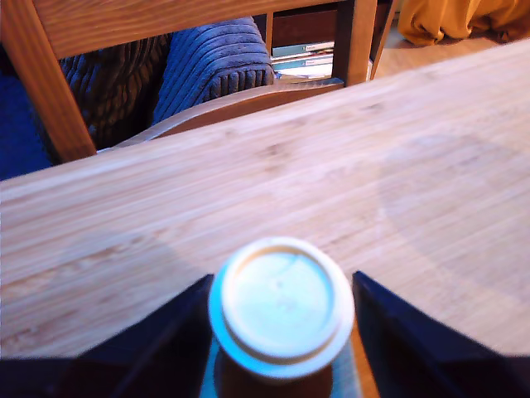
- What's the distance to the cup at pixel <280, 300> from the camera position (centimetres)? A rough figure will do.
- Approximately 9cm
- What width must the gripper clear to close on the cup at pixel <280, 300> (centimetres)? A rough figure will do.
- Approximately 3cm
